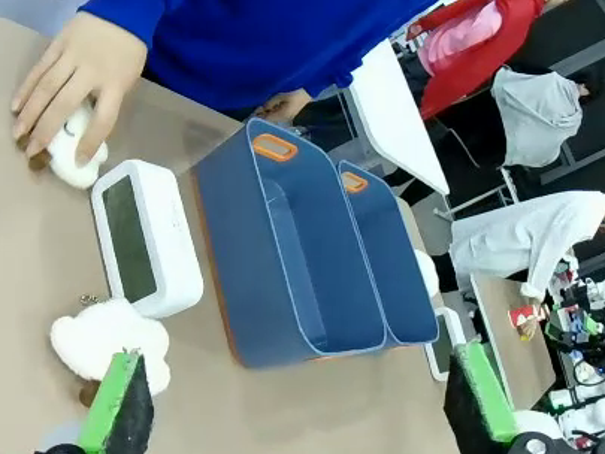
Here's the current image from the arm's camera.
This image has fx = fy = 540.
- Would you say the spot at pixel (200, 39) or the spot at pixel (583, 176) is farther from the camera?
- The spot at pixel (583, 176).
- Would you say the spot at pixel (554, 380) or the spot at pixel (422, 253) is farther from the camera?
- The spot at pixel (554, 380).
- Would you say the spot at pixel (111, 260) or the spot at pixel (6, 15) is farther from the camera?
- The spot at pixel (6, 15).
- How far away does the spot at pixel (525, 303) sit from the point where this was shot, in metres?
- 2.58 m.
